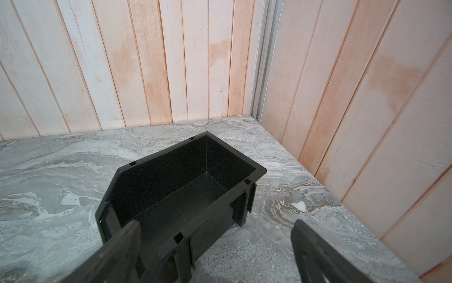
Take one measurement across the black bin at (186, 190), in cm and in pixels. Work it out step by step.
Actual size ≈ 14.0 cm
Opposite edges: (136, 161), (216, 240)
Size in pixels = sqrt((216 - 136)^2 + (240 - 161)^2) = 112 px
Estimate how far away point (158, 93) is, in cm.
45.0
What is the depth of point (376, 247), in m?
0.207
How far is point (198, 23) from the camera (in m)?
0.400
